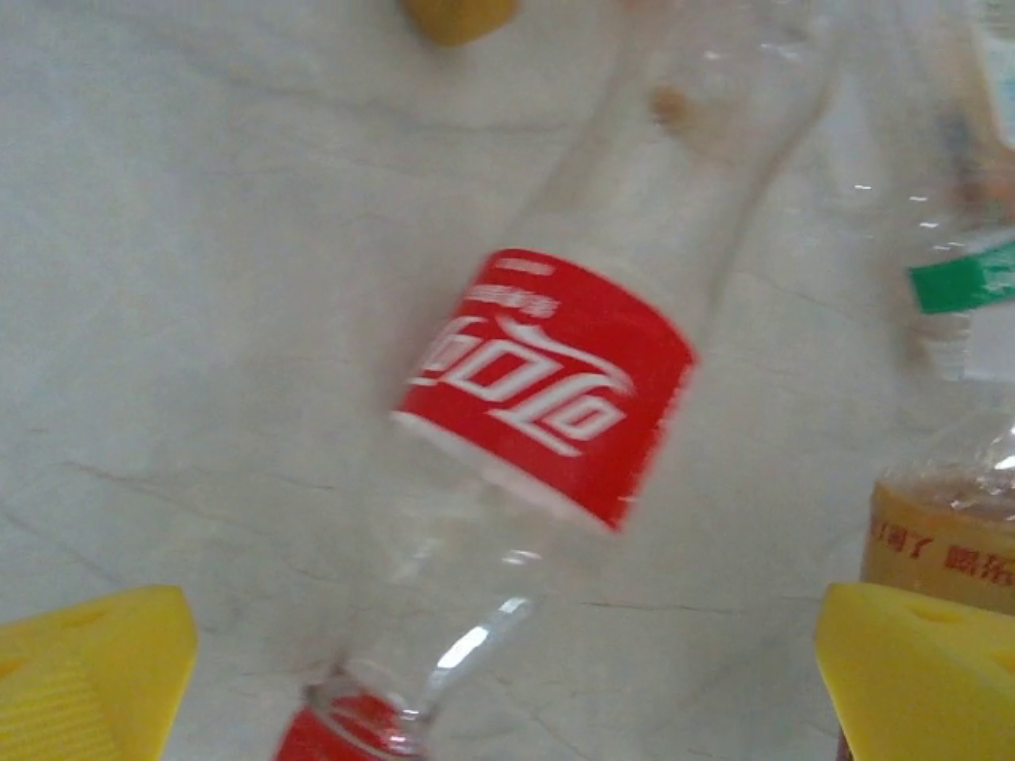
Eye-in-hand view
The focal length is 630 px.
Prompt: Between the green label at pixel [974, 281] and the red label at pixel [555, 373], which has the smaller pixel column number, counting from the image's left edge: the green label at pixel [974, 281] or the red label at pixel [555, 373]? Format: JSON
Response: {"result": "the red label"}

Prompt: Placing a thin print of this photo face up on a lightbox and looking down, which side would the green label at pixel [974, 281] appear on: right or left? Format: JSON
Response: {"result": "right"}

